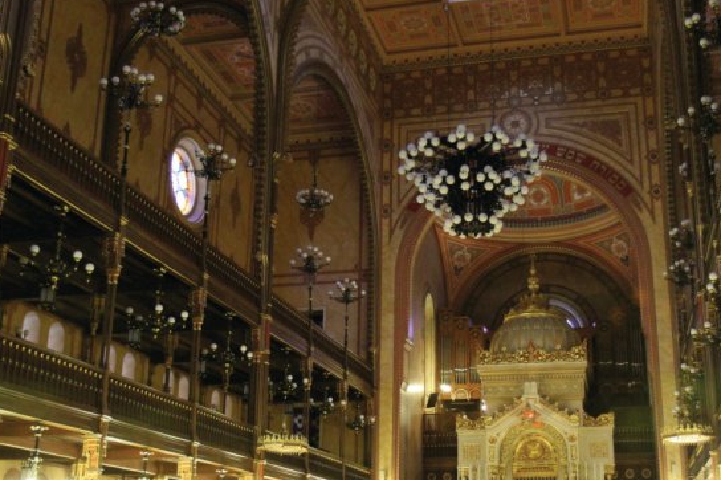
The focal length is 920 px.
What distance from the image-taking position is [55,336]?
21.3 meters

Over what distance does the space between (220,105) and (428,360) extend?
13.6 metres

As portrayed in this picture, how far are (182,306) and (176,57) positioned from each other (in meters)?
7.29

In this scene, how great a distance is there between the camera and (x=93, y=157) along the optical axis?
15.4 meters

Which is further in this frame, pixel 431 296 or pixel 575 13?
pixel 431 296

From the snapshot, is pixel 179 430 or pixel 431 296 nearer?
pixel 179 430

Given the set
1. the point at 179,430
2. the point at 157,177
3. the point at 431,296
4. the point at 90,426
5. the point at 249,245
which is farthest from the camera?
the point at 431,296

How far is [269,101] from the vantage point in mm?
21877

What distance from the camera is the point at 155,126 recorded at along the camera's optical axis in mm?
23702

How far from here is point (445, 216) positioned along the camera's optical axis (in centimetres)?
1700

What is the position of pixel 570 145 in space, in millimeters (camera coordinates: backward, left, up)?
(-28523, -6558, 2956)

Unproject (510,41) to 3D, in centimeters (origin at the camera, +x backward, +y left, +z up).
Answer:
(-2880, -472, 620)

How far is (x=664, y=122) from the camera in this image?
2436 cm

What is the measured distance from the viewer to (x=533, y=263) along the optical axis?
35.5 meters

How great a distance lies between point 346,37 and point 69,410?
52.9 feet

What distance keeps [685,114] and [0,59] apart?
452 inches

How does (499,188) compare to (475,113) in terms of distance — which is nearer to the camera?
(499,188)

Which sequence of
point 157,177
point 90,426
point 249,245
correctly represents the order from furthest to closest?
point 249,245 > point 157,177 > point 90,426

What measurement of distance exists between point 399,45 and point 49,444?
17.3 metres

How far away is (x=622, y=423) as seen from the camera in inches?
1298

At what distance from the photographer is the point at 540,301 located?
34.6m

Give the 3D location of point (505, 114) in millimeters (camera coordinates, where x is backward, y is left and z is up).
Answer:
(-29102, -4607, 3968)

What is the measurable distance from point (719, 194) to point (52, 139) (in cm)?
1079
